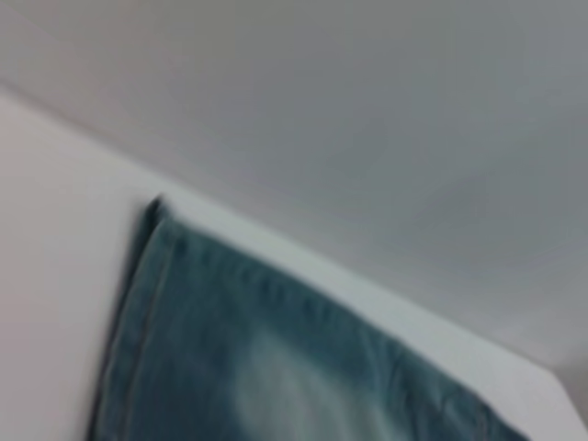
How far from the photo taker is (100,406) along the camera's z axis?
0.825 feet

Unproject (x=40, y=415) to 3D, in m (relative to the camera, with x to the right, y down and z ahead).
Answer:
(-0.100, 0.078, 0.228)

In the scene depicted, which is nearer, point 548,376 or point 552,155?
point 552,155

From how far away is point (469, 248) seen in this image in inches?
20.43

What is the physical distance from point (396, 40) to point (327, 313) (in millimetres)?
208

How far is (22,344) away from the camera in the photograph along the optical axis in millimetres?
240

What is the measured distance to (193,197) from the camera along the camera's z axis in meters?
0.407

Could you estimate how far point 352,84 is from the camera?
0.347m

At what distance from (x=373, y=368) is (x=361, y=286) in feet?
0.343

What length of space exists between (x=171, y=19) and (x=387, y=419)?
300 millimetres

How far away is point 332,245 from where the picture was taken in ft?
1.570

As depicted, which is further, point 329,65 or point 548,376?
point 548,376

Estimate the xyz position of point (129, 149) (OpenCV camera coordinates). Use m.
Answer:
(-0.104, -0.048, 0.368)

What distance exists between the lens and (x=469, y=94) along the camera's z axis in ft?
1.210

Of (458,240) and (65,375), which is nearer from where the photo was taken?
(65,375)

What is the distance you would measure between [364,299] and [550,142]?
0.658 ft

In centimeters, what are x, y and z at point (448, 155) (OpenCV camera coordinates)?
(11.8, -4.9, 41.3)

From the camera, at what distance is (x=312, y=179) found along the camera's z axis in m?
0.409

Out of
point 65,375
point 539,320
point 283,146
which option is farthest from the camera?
point 539,320

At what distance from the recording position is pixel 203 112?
1.149ft

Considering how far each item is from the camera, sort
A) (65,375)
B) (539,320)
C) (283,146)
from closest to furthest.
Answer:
1. (65,375)
2. (283,146)
3. (539,320)

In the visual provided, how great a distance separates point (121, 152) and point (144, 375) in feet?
0.516

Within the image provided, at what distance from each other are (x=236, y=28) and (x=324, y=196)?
15.6 cm
